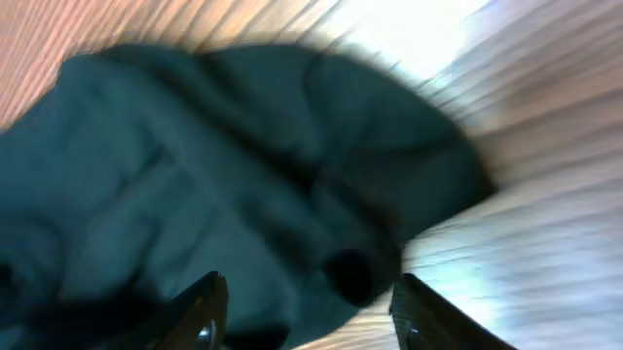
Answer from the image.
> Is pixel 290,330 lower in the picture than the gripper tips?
Yes.
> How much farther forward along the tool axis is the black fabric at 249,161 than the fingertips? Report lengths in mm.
Roughly 59 mm ahead of the tips.
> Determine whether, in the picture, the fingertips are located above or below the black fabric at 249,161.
In the picture, the fingertips are below the black fabric at 249,161.
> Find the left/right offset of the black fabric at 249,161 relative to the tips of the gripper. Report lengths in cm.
Should be 2.7 cm to the left.
